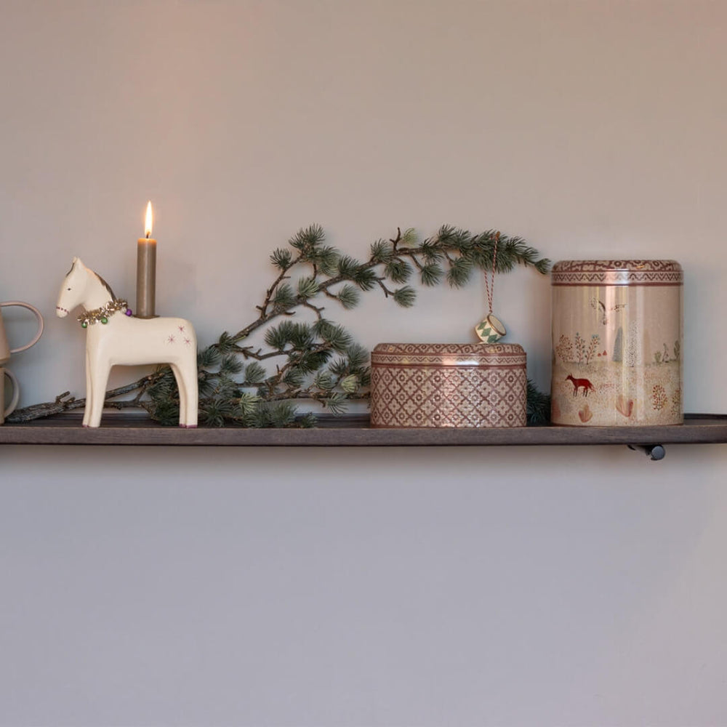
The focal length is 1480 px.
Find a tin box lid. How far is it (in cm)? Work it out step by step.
Location: (449, 353)
Endpoints: (372, 353), (525, 355)
Span in the image = √((525 − 372)² + (355 − 353)²) = 153 px
True span ≈ 17.7 cm
Depth = focal length × true span ÷ span in the image = 1480 × 17.7 ÷ 153 = 171.2 cm
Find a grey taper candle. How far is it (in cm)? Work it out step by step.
Location: (146, 271)
Endpoints: (145, 316), (149, 203)
Span in the image = √((149 − 145)² + (316 − 203)²) = 113 px
True span ≈ 13.3 cm
Depth = focal length × true span ÷ span in the image = 1480 × 13.3 ÷ 113 = 174.2 cm
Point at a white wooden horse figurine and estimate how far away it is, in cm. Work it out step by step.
Location: (126, 342)
Endpoints: (61, 286), (198, 404)
Span in the image = √((198 − 61)² + (404 − 286)²) = 181 px
True span ≈ 20.9 cm
Depth = focal length × true span ÷ span in the image = 1480 × 20.9 ÷ 181 = 170.9 cm
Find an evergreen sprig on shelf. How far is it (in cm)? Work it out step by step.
Location: (317, 341)
Endpoints: (8, 417), (520, 239)
Span in the image = √((520 − 8)² + (417 − 239)²) = 542 px
True span ≈ 66.8 cm
Depth = focal length × true span ÷ span in the image = 1480 × 66.8 ÷ 542 = 182.4 cm
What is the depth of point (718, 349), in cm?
184.3
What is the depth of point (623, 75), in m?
1.844
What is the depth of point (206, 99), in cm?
183.2
